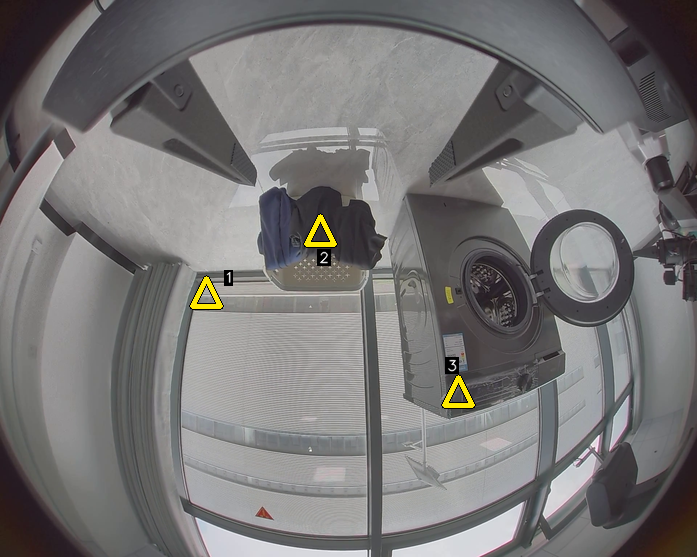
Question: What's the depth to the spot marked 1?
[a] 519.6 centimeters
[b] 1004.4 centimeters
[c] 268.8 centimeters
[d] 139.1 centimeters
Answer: [d]

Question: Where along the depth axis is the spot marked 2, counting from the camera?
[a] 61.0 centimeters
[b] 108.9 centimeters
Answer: [a]

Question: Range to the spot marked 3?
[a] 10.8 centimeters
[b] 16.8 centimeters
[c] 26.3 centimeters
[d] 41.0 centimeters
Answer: [d]

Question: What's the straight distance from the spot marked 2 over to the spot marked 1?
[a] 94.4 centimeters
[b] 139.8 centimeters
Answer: [b]

